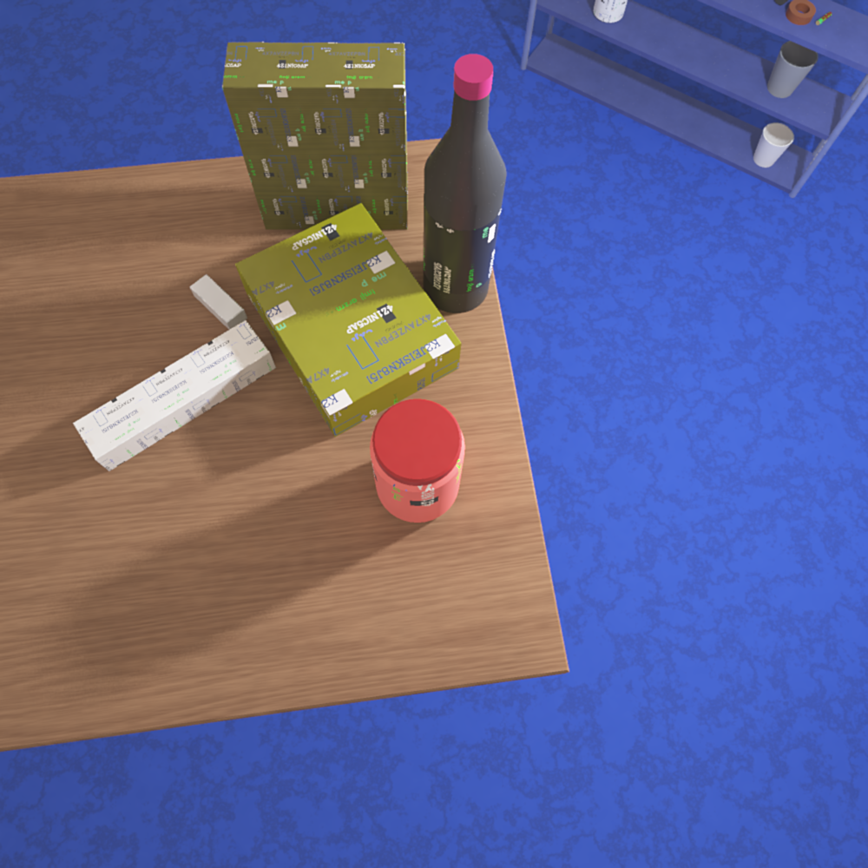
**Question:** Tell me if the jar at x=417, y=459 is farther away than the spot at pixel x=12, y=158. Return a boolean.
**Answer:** false

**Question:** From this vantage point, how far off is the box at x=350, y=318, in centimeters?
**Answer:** 76.6 centimeters.

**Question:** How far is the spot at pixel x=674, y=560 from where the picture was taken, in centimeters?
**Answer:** Depth: 160.3 centimeters.

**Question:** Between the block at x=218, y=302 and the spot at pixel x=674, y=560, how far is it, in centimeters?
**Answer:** Looks like 117.2 centimeters.

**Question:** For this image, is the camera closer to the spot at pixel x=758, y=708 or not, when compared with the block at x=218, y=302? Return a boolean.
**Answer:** false

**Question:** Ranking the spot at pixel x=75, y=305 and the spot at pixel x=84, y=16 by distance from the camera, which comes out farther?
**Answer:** The spot at pixel x=84, y=16 is farther.

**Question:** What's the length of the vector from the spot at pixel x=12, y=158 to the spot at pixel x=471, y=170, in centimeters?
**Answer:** Estimated: 183.2 centimeters.

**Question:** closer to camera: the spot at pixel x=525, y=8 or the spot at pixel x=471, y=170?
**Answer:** The spot at pixel x=471, y=170 is in front.

